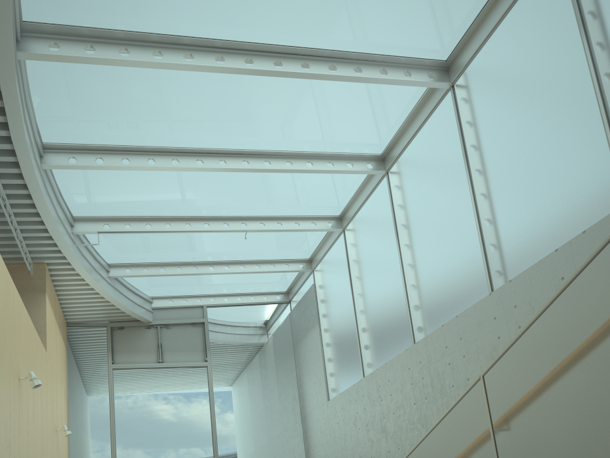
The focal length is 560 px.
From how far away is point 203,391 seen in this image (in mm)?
11131

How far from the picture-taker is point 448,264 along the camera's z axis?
21.9ft

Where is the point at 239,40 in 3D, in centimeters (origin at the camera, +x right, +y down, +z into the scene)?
(-64, -176, 620)

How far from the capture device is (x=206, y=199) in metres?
8.71

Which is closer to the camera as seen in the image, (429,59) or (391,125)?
(429,59)

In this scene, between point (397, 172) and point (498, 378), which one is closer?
point (498, 378)

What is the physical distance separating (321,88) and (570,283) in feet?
15.6

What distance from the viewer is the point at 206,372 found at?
11.4 m

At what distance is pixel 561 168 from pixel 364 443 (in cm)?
512

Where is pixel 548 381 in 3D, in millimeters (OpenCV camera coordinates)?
(1266, 763, 2793)

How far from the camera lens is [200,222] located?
9.15 metres

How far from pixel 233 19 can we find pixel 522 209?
3244 millimetres

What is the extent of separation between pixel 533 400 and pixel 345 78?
14.8 feet

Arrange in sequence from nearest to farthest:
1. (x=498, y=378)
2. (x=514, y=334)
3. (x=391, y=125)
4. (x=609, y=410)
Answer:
(x=609, y=410) < (x=498, y=378) < (x=514, y=334) < (x=391, y=125)

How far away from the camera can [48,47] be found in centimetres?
568

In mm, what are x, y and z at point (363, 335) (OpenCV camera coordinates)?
(935, 1661, 8812)

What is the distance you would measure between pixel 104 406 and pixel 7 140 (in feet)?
20.0

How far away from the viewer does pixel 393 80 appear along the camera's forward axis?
6.79 meters

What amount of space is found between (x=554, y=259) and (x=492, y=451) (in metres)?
2.41

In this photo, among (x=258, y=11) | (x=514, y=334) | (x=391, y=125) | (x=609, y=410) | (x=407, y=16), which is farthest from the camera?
(x=391, y=125)

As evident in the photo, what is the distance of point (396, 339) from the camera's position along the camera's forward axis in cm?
773

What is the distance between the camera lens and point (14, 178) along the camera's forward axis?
664cm

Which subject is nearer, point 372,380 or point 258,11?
point 258,11
